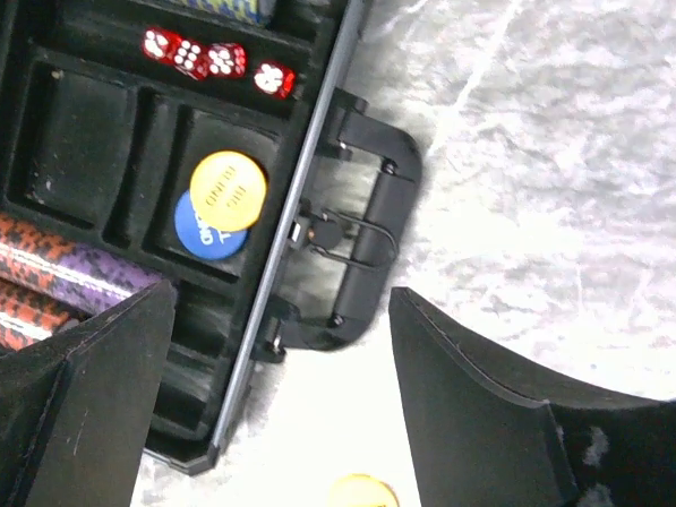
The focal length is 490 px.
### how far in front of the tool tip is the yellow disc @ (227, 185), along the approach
Close to 13.4 cm.

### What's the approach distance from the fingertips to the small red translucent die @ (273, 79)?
Roughly 16.6 cm.

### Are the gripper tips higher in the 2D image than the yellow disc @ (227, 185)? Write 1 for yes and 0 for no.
0.

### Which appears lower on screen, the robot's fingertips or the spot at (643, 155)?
In the photo, the robot's fingertips appear lower than the spot at (643, 155).

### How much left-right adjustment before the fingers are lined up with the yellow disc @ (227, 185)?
From here, 3.8 cm left.

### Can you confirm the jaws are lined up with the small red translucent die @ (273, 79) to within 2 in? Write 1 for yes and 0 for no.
1

